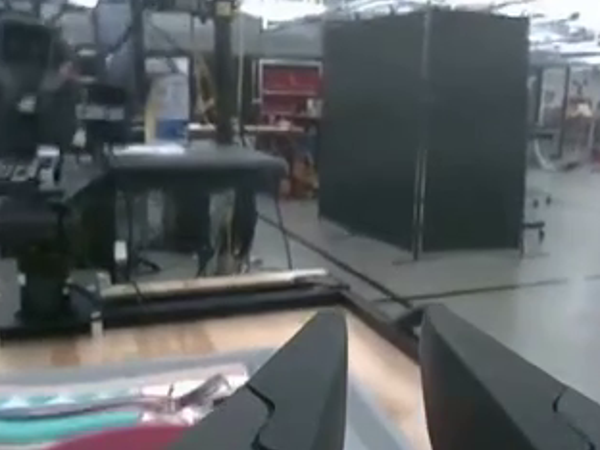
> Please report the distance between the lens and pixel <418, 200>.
Approx. 4.460 m
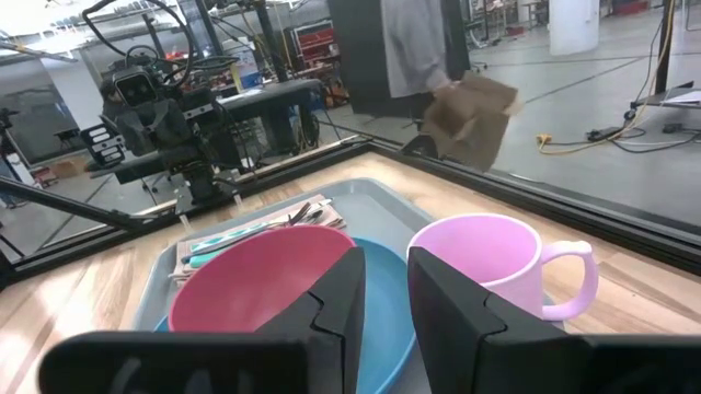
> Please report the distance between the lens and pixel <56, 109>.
Approx. 3.921 m
